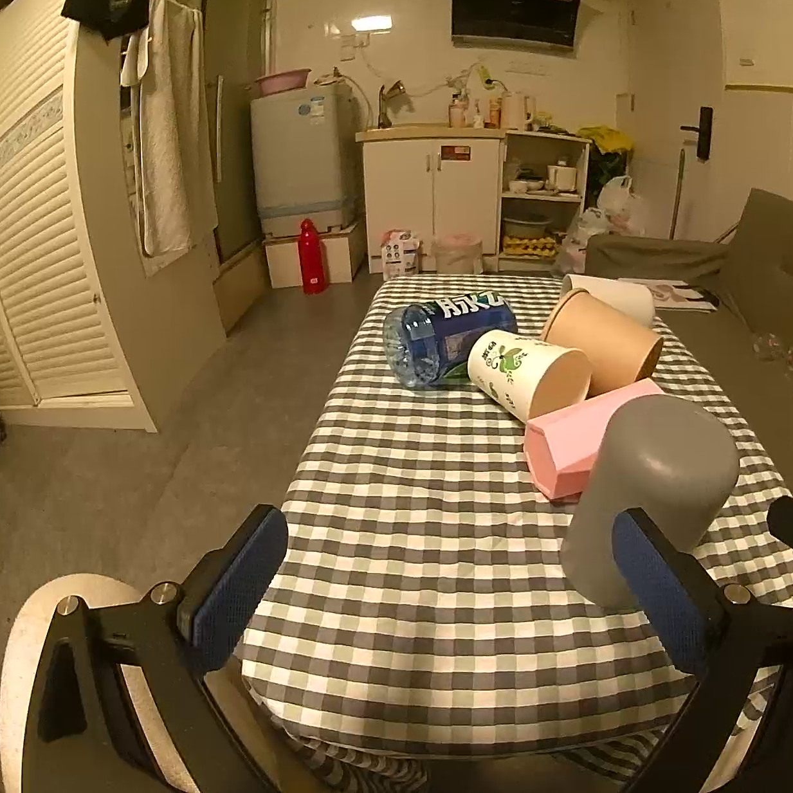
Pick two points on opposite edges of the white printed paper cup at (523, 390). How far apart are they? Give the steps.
Real size ≈ 5.9 cm
Opposite edges: (517, 419), (536, 340)
Size in pixels = √((536 − 517)² + (419 − 340)²) = 81 px
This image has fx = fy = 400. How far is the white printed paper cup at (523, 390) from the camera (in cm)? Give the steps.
Distance = focal length × real size ÷ size in pixels = 400 × 5.9 ÷ 81 = 29.1 cm
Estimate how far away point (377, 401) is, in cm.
33.2
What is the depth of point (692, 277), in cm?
115.9
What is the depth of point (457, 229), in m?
1.954
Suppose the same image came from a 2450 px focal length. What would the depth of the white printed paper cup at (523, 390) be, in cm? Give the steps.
Distance = focal length × real size ÷ size in pixels = 2450 × 5.9 ÷ 81 = 178.5 cm
